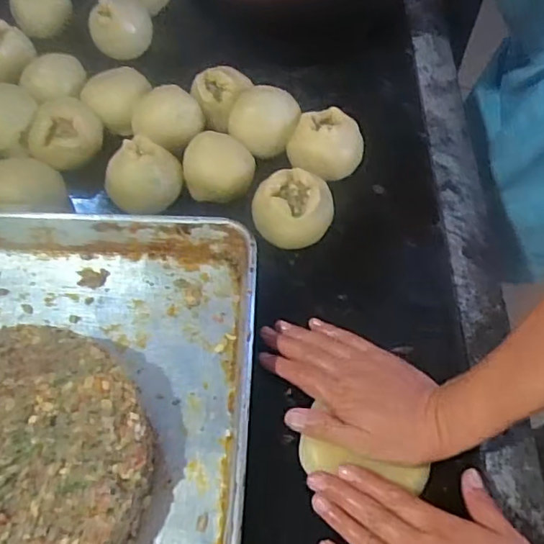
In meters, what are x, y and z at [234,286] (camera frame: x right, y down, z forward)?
(-0.035, 0.014, 0.536)

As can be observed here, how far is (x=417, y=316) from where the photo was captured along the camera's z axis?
0.536m

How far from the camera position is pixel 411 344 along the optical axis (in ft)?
1.707

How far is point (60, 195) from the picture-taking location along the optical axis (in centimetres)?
59.5

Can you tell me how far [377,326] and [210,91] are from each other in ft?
1.021

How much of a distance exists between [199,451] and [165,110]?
353 millimetres

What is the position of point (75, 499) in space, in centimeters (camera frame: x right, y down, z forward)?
(-13.1, 15.2, 38.5)

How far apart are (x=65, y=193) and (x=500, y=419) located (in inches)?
18.05

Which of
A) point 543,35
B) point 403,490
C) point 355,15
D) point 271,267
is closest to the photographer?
point 403,490

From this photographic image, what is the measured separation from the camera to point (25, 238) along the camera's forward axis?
0.543 metres

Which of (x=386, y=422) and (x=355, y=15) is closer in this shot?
(x=386, y=422)

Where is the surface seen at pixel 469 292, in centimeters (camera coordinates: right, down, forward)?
(19.5, 2.0, 56.9)

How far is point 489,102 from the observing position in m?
0.921

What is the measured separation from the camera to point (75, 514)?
0.380 metres

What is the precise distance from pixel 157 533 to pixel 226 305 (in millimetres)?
196

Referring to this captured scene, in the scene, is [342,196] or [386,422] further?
[342,196]

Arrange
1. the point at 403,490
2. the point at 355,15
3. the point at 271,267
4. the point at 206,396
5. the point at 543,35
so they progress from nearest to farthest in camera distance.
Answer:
the point at 403,490
the point at 206,396
the point at 271,267
the point at 543,35
the point at 355,15

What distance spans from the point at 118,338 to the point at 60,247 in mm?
114

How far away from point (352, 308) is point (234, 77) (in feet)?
0.926

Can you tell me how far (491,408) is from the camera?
1.302 feet

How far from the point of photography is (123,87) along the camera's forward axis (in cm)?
62.6

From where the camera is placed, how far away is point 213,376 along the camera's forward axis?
0.488 meters

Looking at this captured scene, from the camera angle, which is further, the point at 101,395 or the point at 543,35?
the point at 543,35
